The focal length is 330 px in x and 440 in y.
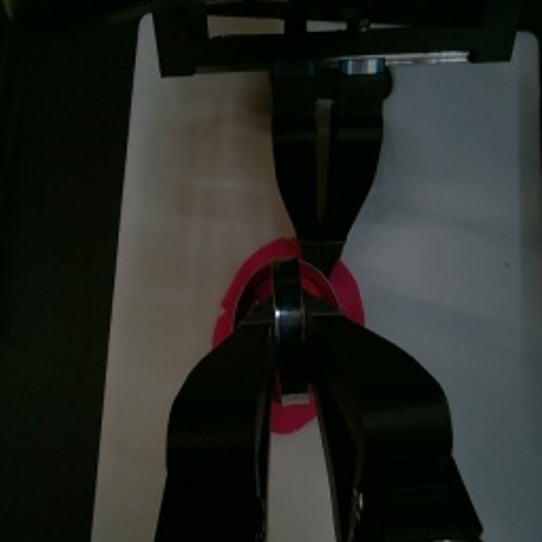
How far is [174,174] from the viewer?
22.2cm

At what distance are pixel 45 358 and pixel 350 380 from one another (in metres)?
0.21

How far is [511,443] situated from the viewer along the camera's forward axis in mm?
202

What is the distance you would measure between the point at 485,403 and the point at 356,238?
11.1 cm

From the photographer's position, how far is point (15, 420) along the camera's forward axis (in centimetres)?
21.0

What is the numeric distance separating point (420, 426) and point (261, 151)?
17.9 cm

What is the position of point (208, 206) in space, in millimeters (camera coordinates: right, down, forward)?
(-41, -32, 220)

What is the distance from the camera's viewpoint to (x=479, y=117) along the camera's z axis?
0.728ft

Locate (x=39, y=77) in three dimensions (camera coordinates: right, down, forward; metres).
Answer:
(-0.163, -0.102, 0.231)

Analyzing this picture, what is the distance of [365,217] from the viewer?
0.712 ft

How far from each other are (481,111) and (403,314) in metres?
0.12

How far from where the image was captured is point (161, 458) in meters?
0.21

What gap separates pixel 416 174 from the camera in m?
0.22

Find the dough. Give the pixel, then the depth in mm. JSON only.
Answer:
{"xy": [350, 293], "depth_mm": 203}

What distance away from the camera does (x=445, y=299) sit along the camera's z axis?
0.692 feet
